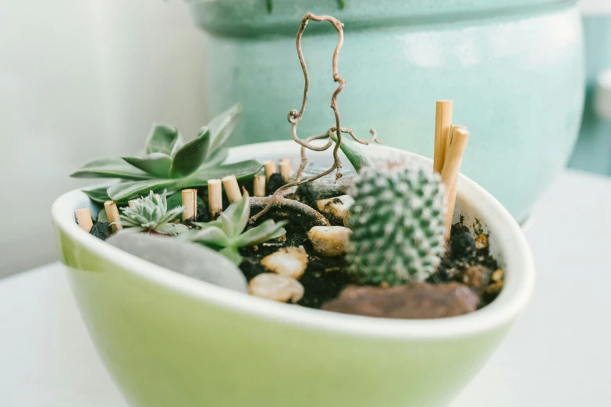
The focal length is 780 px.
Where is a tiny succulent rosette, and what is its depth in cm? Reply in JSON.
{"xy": [171, 162], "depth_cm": 40.0}
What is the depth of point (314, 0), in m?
0.442
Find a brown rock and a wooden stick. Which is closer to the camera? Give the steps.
Brown rock: pixel (406, 301), depth: about 28.7 cm
Wooden stick: pixel (453, 169), depth: about 35.4 cm
Depths: 28.7 < 35.4
Answer: brown rock
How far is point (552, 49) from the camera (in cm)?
48.4
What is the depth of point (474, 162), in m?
0.479
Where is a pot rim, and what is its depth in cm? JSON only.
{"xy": [332, 320], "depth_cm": 26.8}
